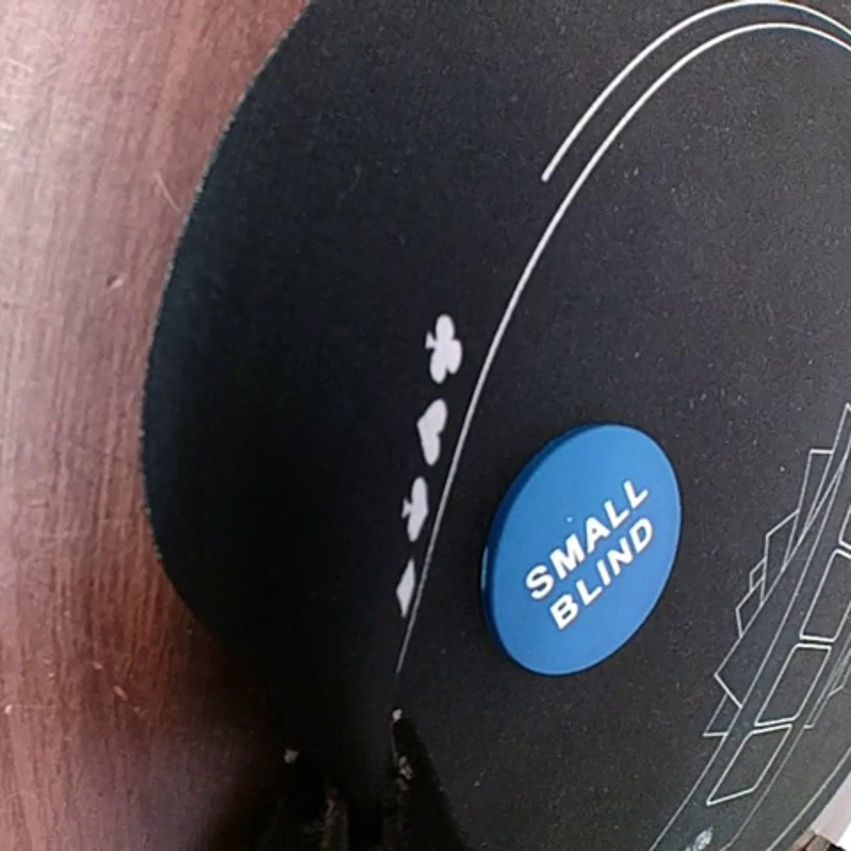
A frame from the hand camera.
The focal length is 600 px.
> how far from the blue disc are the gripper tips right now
1.9in.
